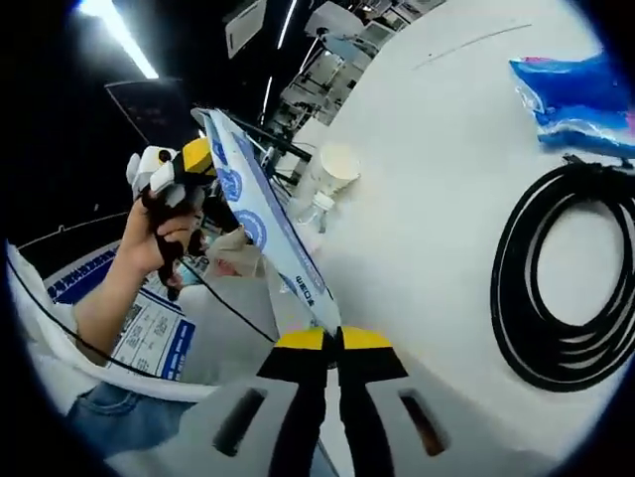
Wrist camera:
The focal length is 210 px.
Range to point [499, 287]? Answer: about 7.5 centimetres
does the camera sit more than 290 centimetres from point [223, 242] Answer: no
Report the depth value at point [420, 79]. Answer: about 26.5 centimetres
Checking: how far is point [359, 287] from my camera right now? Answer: about 20.6 centimetres
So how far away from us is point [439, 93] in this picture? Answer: about 20.7 centimetres
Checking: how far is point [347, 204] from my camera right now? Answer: about 31.3 centimetres
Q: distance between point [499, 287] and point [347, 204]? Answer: about 25.4 centimetres
